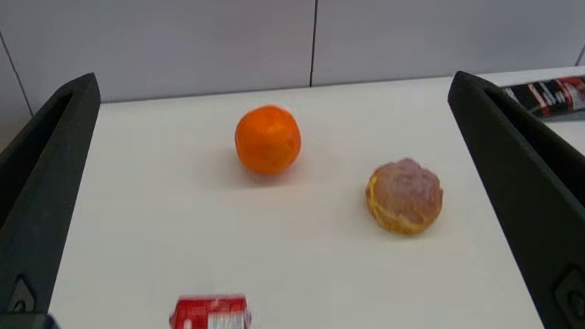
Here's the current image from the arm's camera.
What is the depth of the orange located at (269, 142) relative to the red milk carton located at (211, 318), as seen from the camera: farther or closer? farther
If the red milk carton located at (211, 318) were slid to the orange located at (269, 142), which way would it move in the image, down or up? up
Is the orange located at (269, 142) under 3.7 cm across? no
